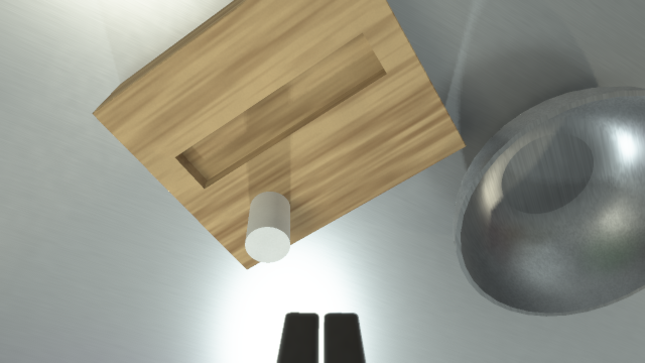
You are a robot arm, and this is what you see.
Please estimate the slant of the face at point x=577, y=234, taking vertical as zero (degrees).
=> 51 degrees
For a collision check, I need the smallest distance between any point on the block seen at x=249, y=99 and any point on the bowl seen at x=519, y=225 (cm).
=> 1.2 centimetres
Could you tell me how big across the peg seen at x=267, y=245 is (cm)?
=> 2.3 centimetres
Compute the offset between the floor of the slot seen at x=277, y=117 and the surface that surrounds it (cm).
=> 0.9 centimetres
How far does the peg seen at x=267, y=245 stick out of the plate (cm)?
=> 3.4 centimetres
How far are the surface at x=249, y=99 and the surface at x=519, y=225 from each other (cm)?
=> 21.6 centimetres
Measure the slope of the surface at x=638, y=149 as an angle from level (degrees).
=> 43 degrees
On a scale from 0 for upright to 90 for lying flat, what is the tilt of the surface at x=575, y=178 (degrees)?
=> 90 degrees
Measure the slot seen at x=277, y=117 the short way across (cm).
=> 2.4 centimetres
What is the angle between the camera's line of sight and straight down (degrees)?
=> 30 degrees
